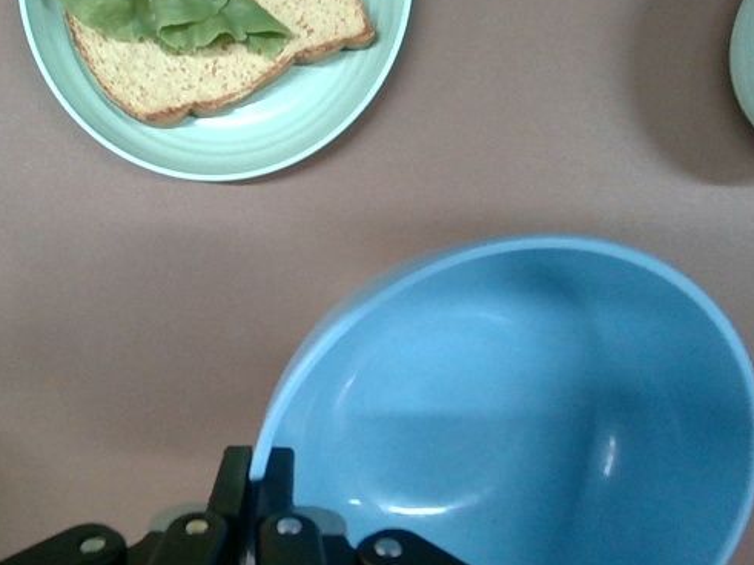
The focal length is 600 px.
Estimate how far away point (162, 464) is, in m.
0.363
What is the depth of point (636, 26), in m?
0.310
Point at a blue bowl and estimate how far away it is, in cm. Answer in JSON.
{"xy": [538, 403], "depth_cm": 18.7}
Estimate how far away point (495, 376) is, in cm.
18.6
